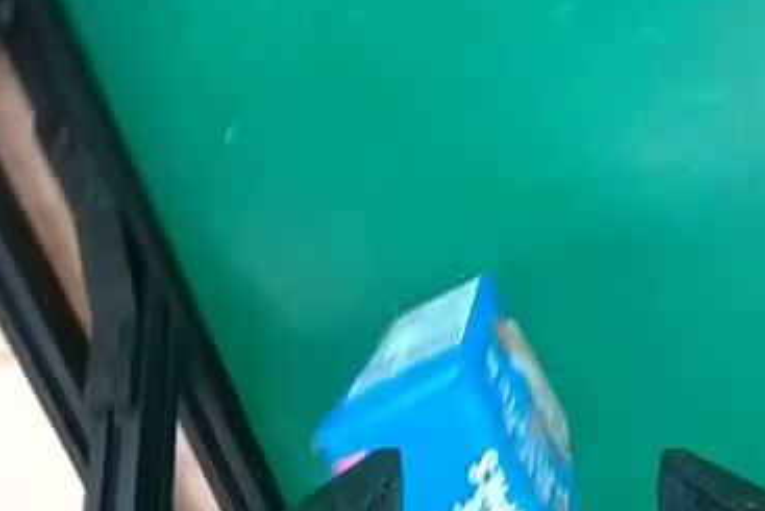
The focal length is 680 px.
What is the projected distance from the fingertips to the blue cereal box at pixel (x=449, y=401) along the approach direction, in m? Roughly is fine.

Approximately 0.05 m

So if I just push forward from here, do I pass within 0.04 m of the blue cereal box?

Yep

